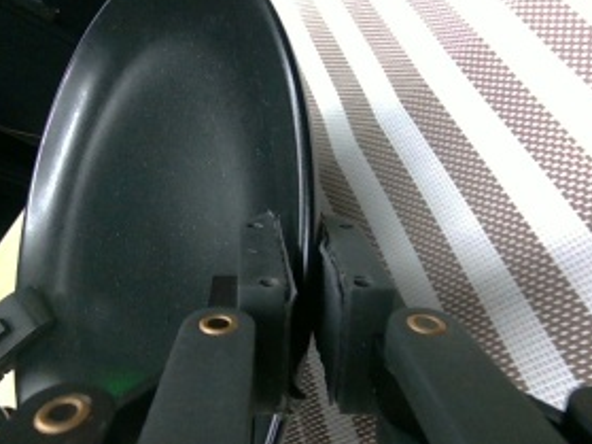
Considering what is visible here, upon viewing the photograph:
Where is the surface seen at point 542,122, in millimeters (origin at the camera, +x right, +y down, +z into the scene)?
(75, -31, 147)

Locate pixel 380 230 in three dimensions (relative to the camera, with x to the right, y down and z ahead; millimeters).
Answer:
(31, 3, 176)

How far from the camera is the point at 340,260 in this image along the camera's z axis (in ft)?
0.27

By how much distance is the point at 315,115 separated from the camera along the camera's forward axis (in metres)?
0.22

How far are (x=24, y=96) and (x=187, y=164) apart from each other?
1659mm

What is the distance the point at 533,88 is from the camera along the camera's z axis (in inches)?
6.00

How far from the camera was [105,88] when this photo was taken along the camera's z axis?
0.23 meters

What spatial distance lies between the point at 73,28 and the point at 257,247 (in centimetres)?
182.4

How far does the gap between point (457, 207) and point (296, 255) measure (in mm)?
84

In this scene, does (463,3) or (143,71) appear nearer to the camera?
(463,3)

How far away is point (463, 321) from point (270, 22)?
0.345 ft

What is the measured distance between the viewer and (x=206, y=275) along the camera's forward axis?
165 mm

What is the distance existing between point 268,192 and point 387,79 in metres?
0.09

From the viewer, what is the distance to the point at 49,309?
22.0cm

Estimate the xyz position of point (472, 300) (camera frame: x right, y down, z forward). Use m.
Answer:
(0.053, 0.024, 0.145)

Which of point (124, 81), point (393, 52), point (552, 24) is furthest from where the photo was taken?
point (124, 81)

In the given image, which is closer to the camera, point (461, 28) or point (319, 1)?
point (461, 28)

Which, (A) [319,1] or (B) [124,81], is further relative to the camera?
(A) [319,1]

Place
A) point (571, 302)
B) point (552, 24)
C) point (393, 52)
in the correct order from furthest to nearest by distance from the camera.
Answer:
point (393, 52) > point (552, 24) > point (571, 302)

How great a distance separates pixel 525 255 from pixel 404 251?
0.04m

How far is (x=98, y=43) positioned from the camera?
8.83 inches

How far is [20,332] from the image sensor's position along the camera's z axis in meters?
0.21

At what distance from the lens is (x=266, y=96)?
0.14 metres
